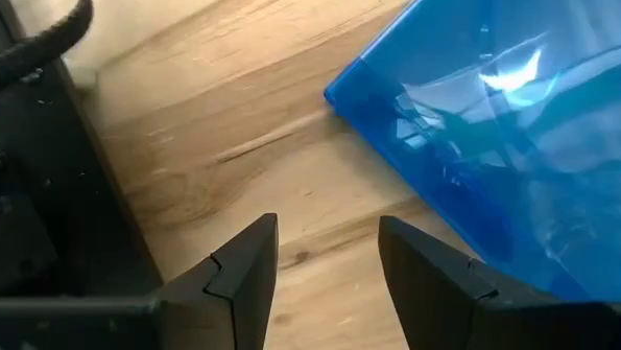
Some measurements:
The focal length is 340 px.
The spot at pixel (340, 181) is how far from the camera?
14.3 cm
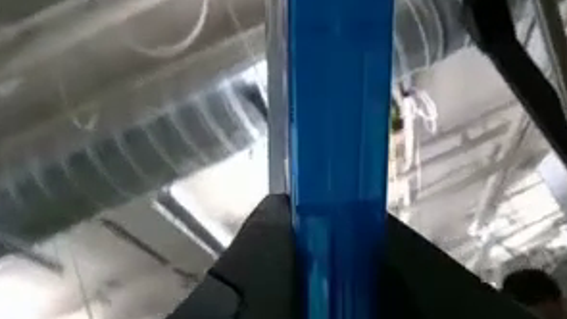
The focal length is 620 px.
The spot at pixel (64, 37) is how far from the camera?
229.5 cm
